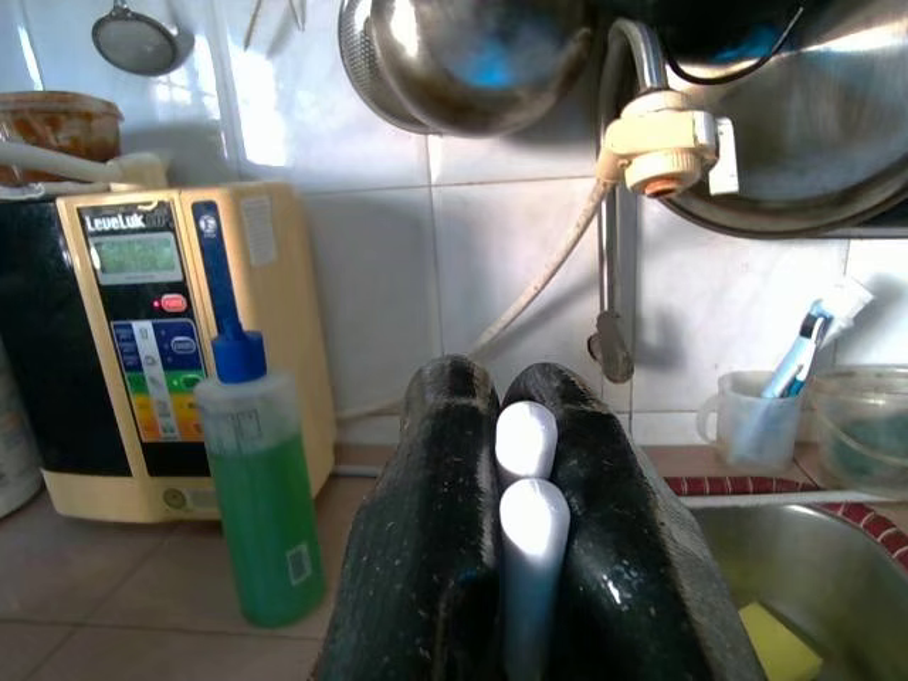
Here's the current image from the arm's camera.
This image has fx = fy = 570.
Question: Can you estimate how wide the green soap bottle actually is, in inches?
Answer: ~2.2 inches

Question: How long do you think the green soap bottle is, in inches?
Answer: ~8.0 inches

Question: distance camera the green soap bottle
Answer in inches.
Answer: ~13.7 inches

